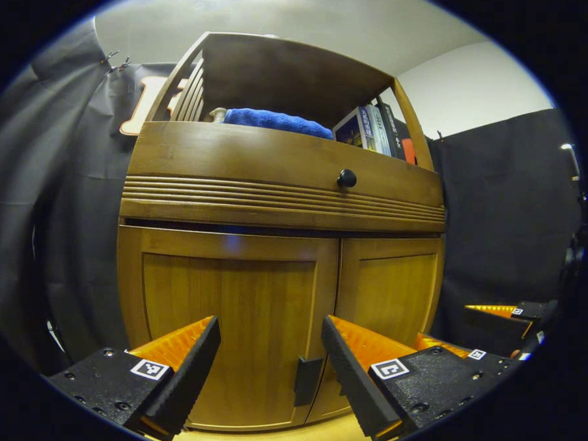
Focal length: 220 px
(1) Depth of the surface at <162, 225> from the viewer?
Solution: About 0.19 m
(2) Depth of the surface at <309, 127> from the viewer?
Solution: About 0.30 m
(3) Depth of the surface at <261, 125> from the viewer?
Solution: About 0.27 m
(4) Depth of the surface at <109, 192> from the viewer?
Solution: About 0.42 m
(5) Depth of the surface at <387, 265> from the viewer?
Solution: About 0.29 m
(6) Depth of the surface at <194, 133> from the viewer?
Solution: About 0.21 m
